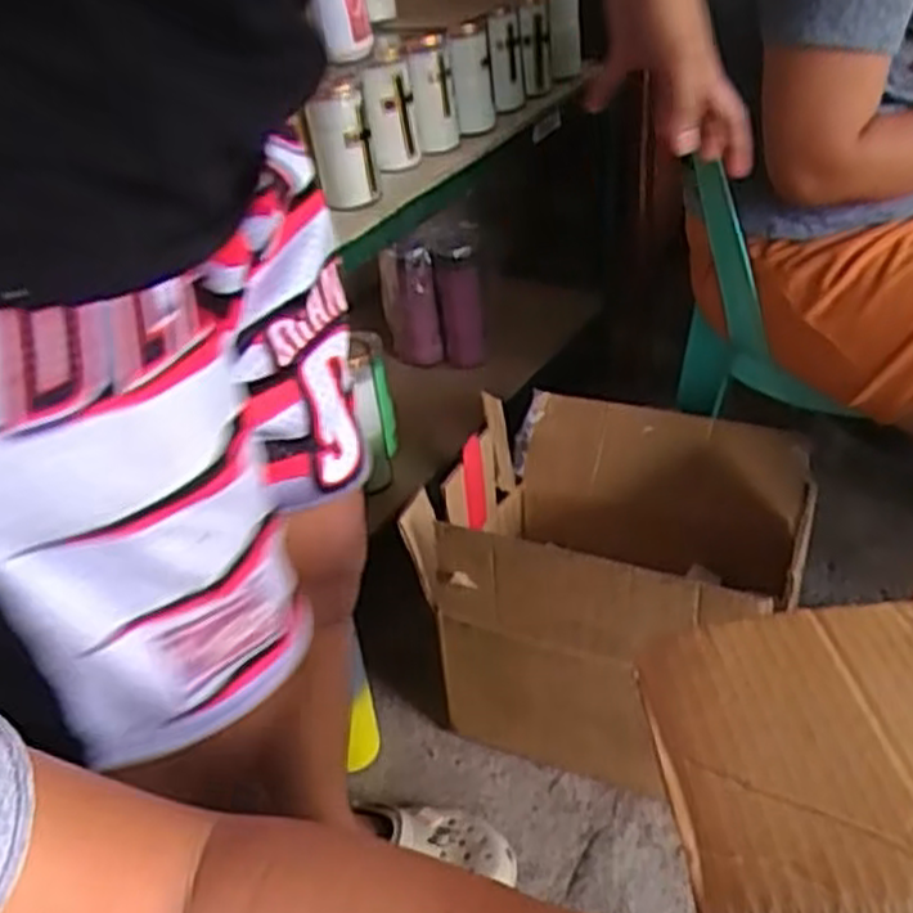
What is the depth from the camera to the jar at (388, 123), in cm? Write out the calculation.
Edges: (382, 61), (397, 172)
Real size across the view ≈ 14.7 cm
Size in the image = √((397 - 382)² + (172 - 61)²) = 112 px
Focal length ≈ 960 px
Distance from the camera = focal length × real size / size in the image = 960 × 14.7 / 112 = 126.0 cm
